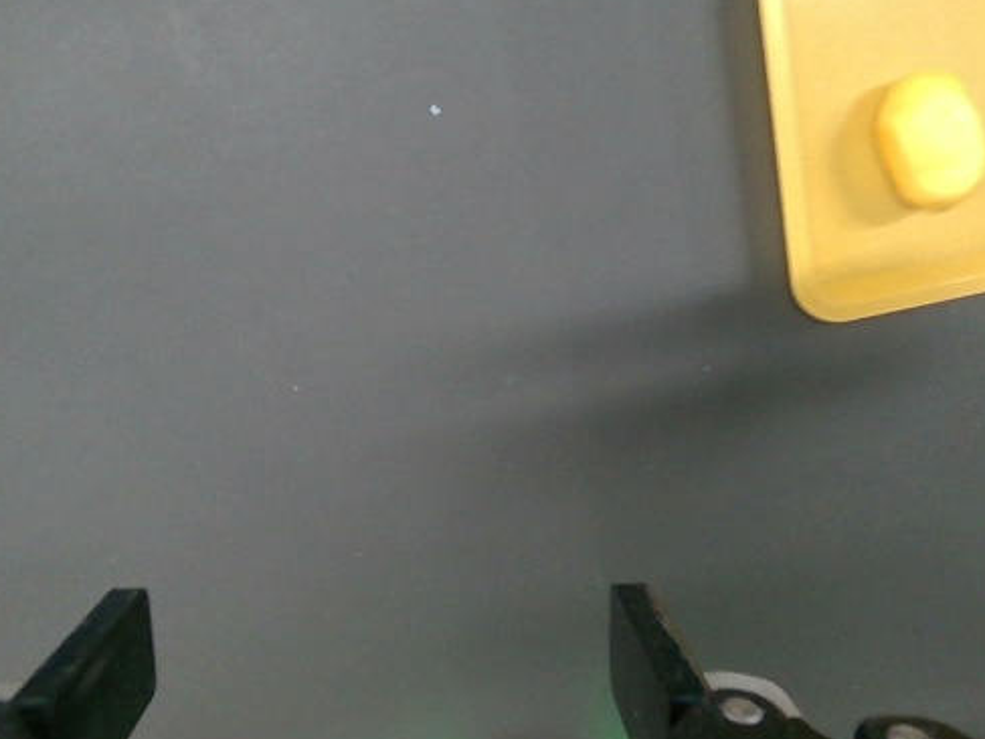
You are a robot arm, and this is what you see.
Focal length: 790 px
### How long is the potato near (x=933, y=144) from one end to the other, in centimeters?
8.4 cm

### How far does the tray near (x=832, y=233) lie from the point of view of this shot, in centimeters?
56.5 cm

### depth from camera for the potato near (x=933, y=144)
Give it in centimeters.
49.4 cm

